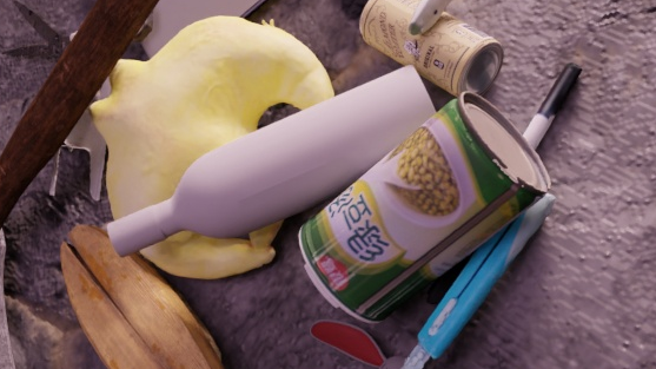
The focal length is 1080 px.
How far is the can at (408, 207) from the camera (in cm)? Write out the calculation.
Edge pixels: (318, 290), (517, 131)
Physical size ≈ 13.4 cm
Size in the image = √((517 - 318)² + (290 - 131)²) = 255 px
Depth = focal length · physical size / size in the image = 1080 · 13.4 / 255 = 56.8 cm
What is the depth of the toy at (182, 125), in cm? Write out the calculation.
Edge pixels: (211, 16), (211, 279)
Physical size ≈ 16.5 cm
Size in the image = 279 - 16 = 263 px
Depth = focal length · physical size / size in the image = 1080 · 16.5 / 263 = 67.8 cm
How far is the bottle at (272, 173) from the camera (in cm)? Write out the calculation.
Edge pixels: (110, 243), (433, 100)
Physical size ≈ 20.1 cm
Size in the image = √((433 - 110)² + (243 - 100)²) = 353 px
Depth = focal length · physical size / size in the image = 1080 · 20.1 / 353 = 61.5 cm
